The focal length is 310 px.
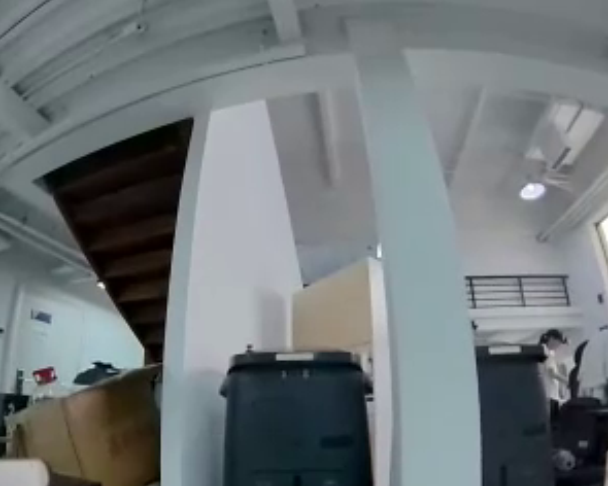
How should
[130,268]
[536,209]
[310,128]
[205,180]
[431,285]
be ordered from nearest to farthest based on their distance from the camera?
[431,285] < [205,180] < [130,268] < [310,128] < [536,209]

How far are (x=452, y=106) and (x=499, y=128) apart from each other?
95.7cm

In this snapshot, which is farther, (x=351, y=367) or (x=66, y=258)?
(x=66, y=258)

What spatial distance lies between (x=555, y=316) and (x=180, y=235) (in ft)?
23.167

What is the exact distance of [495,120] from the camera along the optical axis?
4745 millimetres

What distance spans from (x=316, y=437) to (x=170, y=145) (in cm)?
193.2

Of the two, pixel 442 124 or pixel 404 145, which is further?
pixel 442 124

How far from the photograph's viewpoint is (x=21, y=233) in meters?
2.378

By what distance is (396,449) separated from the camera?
2.241ft

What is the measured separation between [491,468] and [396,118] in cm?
129.1

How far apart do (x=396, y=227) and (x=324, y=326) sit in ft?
5.473

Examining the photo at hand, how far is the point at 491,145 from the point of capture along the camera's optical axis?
5.201 metres

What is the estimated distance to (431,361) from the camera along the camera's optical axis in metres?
0.733

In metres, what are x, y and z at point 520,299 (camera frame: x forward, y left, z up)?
(5.737, -4.479, -0.897)

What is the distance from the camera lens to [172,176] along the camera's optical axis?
217.3 centimetres

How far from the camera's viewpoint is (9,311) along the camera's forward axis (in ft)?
8.300

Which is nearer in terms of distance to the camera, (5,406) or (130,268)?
(5,406)

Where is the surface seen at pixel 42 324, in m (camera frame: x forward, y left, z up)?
(2.913, 3.085, -0.735)

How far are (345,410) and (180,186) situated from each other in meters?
1.829

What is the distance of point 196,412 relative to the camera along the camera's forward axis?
1058 millimetres

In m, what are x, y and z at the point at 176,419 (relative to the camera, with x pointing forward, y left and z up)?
(0.962, 0.482, -0.627)

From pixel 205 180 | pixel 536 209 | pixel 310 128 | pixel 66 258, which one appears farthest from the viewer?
pixel 536 209

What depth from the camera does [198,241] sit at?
1377mm
